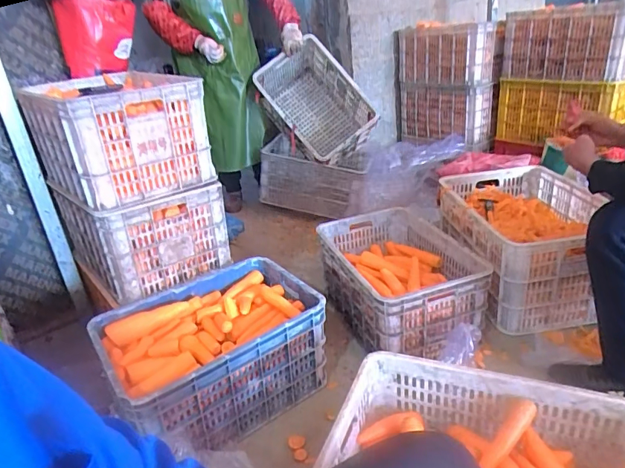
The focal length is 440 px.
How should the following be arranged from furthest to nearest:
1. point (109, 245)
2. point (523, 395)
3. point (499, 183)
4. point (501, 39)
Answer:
point (501, 39), point (499, 183), point (109, 245), point (523, 395)

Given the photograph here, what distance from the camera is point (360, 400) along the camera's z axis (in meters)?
0.874

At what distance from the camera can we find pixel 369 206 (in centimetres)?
211.0

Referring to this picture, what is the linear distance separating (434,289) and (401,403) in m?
0.337

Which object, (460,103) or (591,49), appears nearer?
(591,49)

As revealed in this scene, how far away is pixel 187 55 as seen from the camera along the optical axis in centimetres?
227.4

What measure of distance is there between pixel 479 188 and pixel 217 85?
4.319 ft

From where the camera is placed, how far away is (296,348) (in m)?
1.129

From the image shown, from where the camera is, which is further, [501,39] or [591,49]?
[501,39]

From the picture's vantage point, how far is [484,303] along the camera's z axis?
125.8 centimetres

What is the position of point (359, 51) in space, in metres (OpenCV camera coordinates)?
(0.258, -0.998, 2.434)

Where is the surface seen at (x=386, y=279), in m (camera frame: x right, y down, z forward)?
(0.237, 0.147, 1.423)

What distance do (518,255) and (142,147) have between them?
106.9 cm

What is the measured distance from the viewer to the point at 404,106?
8.575ft

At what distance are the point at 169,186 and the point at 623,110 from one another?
6.688 feet

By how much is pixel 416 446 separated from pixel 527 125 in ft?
6.832

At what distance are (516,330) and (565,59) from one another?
130.9cm

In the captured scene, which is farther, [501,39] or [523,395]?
[501,39]

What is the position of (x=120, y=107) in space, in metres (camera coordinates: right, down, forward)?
(-0.468, -0.310, 1.087)

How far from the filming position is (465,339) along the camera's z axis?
1.139m

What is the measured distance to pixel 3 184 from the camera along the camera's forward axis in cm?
151.4

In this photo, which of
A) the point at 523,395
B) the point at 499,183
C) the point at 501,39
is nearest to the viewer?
the point at 523,395

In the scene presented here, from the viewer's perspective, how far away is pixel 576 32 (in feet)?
6.184
